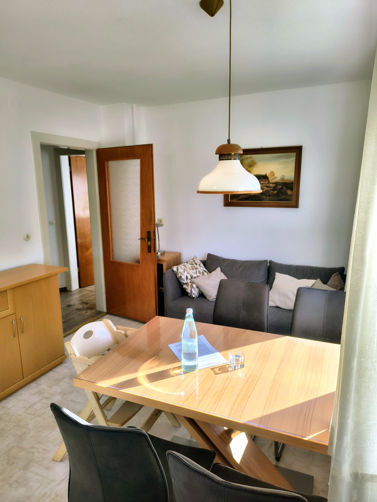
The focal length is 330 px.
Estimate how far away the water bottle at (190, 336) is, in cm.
152.2
